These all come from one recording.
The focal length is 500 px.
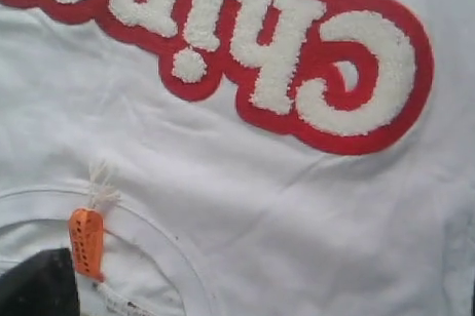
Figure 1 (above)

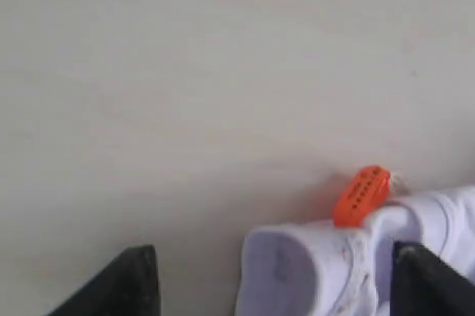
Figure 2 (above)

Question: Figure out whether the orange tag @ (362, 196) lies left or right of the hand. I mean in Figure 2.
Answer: right

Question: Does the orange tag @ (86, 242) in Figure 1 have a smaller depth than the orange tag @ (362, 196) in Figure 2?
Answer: nope

